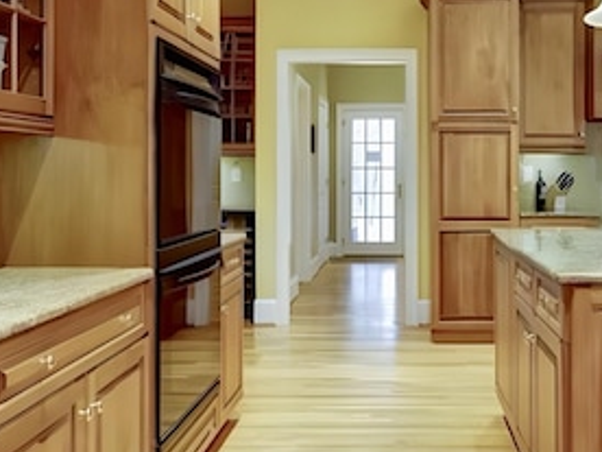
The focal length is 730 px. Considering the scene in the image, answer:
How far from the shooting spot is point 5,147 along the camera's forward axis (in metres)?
2.36

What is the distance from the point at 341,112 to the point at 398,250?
1.98 meters

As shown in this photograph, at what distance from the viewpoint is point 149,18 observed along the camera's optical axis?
2.23 m

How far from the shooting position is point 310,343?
5.12 metres

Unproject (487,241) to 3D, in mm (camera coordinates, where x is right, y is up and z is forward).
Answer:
(1292, -98, 4949)

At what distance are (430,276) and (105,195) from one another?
352cm

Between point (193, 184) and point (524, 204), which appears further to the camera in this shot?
point (524, 204)

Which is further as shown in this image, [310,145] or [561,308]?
[310,145]

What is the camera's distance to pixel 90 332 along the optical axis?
190 centimetres

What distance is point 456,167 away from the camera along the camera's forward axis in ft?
16.1

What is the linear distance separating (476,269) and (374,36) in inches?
76.9

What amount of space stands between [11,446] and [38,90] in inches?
44.2

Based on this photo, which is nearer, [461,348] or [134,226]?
[134,226]

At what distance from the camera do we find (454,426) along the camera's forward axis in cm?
343

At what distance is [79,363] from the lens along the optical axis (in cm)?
183

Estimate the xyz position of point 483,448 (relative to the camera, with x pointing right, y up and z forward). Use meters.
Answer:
(0.79, -0.94, 3.16)

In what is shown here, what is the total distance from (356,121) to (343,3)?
4034mm

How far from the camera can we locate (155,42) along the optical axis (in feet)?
7.49

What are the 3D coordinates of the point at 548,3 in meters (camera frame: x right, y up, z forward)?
(1.78, 1.60, 4.97)

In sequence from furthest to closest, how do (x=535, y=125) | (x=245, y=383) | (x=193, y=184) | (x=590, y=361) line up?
(x=535, y=125) > (x=245, y=383) > (x=193, y=184) > (x=590, y=361)

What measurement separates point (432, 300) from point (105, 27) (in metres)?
3.37

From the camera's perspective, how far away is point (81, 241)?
2319 millimetres

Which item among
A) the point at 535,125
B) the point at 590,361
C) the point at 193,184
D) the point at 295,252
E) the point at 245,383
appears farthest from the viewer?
the point at 295,252
